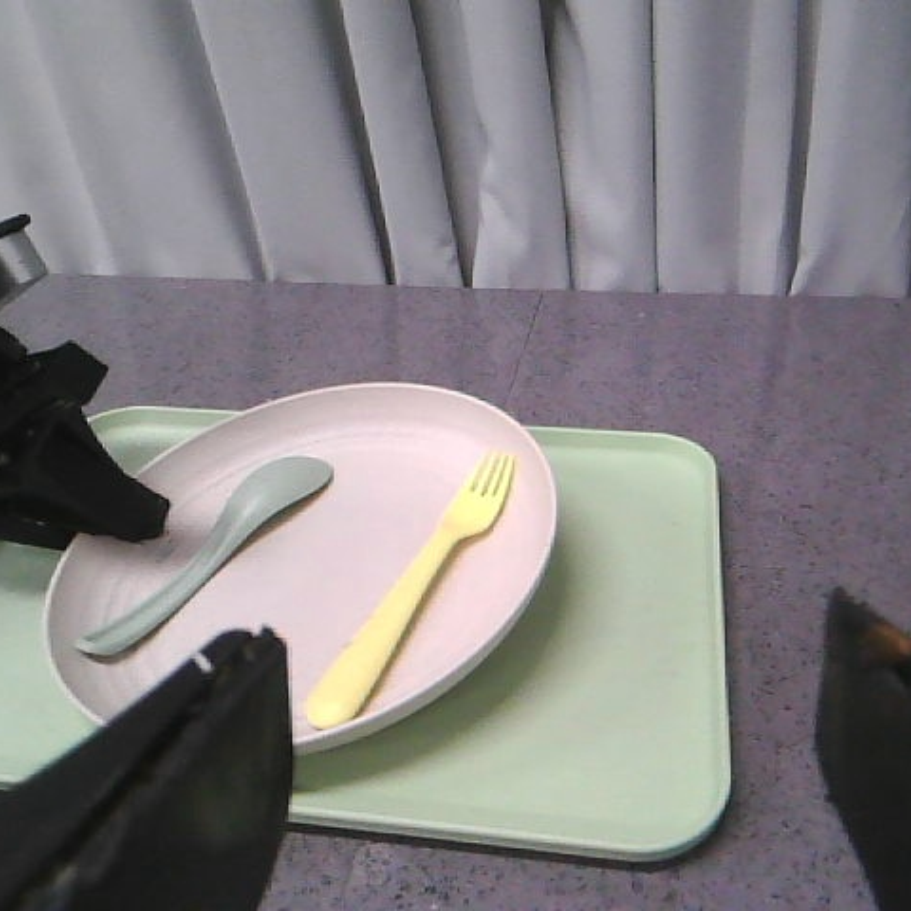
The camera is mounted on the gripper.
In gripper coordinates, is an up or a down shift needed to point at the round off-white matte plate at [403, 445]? Down
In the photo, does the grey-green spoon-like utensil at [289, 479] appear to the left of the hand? Yep
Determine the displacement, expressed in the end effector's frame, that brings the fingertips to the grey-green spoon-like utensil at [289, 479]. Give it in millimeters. Left: 133 millimeters, down: 126 millimeters and forward: 357 millimeters
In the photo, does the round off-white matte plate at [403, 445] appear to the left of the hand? Yep
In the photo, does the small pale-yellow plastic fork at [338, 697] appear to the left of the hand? Yep
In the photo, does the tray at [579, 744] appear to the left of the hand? Nope
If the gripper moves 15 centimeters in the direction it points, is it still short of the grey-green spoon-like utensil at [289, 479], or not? Yep
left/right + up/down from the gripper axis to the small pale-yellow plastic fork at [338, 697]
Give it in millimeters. Left: 80 millimeters and down: 159 millimeters
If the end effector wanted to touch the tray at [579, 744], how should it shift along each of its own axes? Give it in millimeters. Right: 15 millimeters, down: 167 millimeters and forward: 197 millimeters
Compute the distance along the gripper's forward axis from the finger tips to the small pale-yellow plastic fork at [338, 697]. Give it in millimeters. 215 millimeters
